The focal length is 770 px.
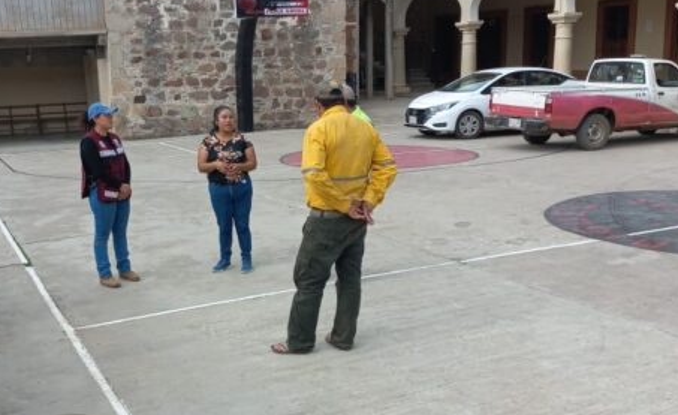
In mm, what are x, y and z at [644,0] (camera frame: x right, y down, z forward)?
(8398, -5711, 22802)

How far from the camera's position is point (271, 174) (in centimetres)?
1275

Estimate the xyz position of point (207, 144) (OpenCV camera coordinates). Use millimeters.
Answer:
(-1184, -564, 6875)

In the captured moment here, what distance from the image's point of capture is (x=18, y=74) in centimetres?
2128

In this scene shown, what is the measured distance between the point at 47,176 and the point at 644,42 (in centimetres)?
1721

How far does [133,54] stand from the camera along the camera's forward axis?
18779 mm

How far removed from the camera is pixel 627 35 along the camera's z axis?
76.8ft

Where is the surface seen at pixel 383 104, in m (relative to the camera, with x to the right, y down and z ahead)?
(1.36, -3.22, 24.66)

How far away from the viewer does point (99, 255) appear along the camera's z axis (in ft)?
21.9

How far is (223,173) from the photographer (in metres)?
6.86

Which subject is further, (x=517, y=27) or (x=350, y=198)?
(x=517, y=27)

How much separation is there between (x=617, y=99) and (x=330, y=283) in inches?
386

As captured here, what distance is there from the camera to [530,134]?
14.8 metres

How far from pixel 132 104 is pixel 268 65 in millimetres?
3840

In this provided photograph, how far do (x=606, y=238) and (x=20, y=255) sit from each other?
6008mm

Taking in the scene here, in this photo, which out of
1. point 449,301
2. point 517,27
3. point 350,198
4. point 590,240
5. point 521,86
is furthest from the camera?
point 517,27

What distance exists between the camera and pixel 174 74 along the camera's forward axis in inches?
761

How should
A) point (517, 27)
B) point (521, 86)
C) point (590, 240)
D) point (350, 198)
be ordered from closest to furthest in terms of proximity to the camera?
point (350, 198), point (590, 240), point (521, 86), point (517, 27)

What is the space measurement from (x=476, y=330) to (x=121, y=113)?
1503 centimetres

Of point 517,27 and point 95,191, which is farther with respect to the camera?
point 517,27

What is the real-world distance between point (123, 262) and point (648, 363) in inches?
169

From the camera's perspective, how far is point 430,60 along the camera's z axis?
3022 cm

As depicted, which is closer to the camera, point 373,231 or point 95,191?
point 95,191
